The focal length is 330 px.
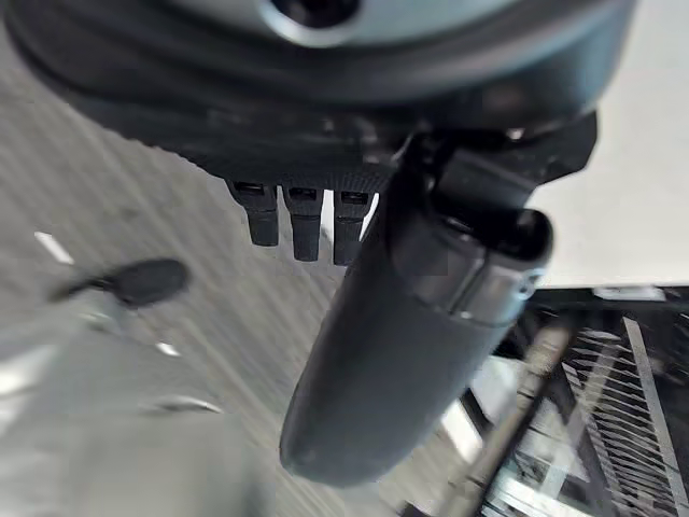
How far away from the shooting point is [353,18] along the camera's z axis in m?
0.038

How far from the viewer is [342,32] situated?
3.8 cm

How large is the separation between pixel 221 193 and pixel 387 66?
25.68 inches

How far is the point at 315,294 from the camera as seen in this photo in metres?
0.741

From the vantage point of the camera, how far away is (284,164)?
0.213 ft

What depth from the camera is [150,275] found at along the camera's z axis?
1.759 feet

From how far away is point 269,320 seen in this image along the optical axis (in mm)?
674

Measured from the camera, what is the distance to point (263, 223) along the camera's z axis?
5.60 inches

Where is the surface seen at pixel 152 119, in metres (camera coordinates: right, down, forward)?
(-0.032, -0.024, 0.050)

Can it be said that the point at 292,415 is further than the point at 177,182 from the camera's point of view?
No

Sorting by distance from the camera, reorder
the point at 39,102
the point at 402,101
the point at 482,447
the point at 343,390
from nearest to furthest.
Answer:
1. the point at 402,101
2. the point at 343,390
3. the point at 482,447
4. the point at 39,102

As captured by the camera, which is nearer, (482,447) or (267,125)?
(267,125)

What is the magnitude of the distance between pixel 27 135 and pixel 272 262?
1.360 feet

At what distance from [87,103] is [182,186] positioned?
61.1 centimetres

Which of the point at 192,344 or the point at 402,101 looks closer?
the point at 402,101

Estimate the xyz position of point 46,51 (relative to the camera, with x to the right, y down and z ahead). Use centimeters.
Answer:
(-4.2, -3.0, 4.3)

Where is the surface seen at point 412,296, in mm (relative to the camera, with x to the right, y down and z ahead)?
(9, 4, 54)

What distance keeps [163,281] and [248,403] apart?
0.286 meters

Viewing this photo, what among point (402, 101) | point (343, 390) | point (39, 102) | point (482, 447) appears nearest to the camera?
point (402, 101)

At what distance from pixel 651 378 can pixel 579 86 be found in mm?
568

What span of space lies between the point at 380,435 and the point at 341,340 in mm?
24

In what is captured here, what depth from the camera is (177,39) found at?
39 mm

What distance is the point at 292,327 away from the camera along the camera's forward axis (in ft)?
2.315
